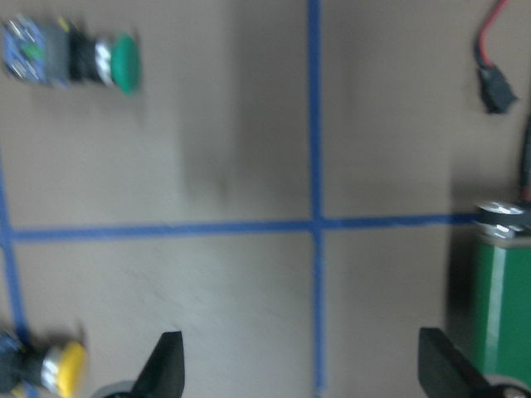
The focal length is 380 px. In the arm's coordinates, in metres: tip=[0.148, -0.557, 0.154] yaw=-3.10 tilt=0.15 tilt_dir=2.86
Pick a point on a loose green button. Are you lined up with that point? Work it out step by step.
Loose green button: pixel (79, 62)
Where the gripper would land: (257, 240)
Error right in the picture ≈ -0.115 m
Error up in the picture ≈ 0.135 m
Picture right, in the arm's axes = (cos(yaw), sin(yaw)) = (cos(-3.10), sin(-3.10)) = (-0.999, -0.042)
Picture up, in the arm's axes = (-sin(yaw), cos(yaw)) = (0.042, -0.999)
Move = error right × picture right + error up × picture up = -0.115 × (-0.999, -0.042) + 0.135 × (0.042, -0.999) = (0.121, -0.130) m
Goal = tip + move = (0.148, -0.557) + (0.121, -0.130) = (0.269, -0.687) m
Distance to move = √(0.121² + (-0.130)²) = 0.178 m
Lined up (within 0.02 m)? 0.178 ≥ 0.02, so no
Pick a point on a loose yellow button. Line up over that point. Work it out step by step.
Loose yellow button: pixel (50, 368)
Where the gripper would land: (257, 240)
Error right in the picture ≈ -0.158 m
Error up in the picture ≈ -0.080 m
Picture right, in the arm's axes = (cos(yaw), sin(yaw)) = (cos(-3.10), sin(-3.10)) = (-0.999, -0.042)
Picture up, in the arm's axes = (-sin(yaw), cos(yaw)) = (0.042, -0.999)
Move = error right × picture right + error up × picture up = -0.158 × (-0.999, -0.042) + (-0.080) × (0.042, -0.999) = (0.154, 0.087) m
Goal = tip + move = (0.148, -0.557) + (0.154, 0.087) = (0.302, -0.470) m
Distance to move = √(0.154² + 0.087²) = 0.177 m
Already lined up (within 0.02 m)? 0.177 ≥ 0.02, so no
